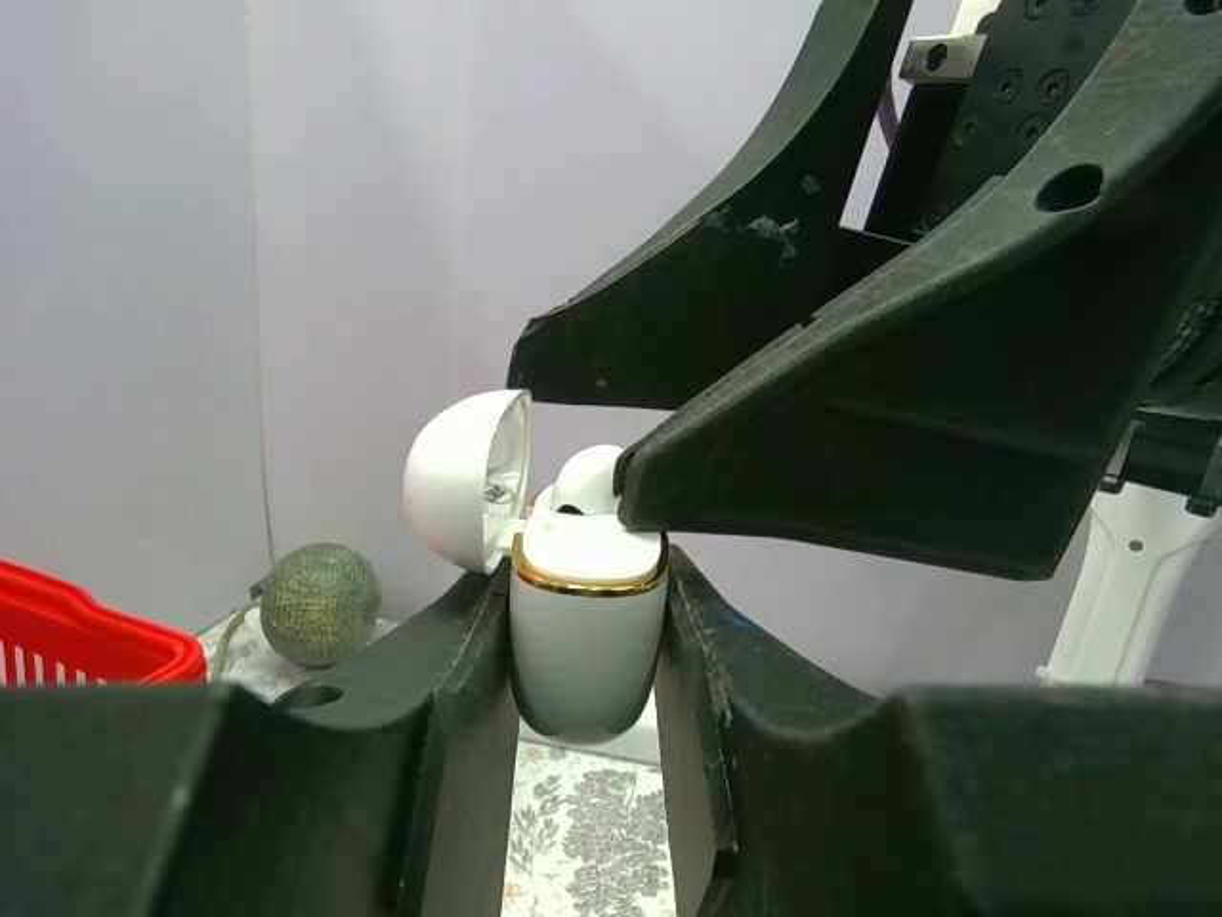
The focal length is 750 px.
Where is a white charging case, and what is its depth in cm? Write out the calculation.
Pixel: (587, 581)
Edges: (466, 400), (642, 704)
Size in the image = √((642 - 466)² + (704 - 400)²) = 351 px
Physical size ≈ 5.1 cm
Depth = focal length · physical size / size in the image = 750 · 5.1 / 351 = 10.9 cm
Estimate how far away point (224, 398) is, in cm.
81.6
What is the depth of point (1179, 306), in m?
0.115
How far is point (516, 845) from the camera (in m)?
0.564
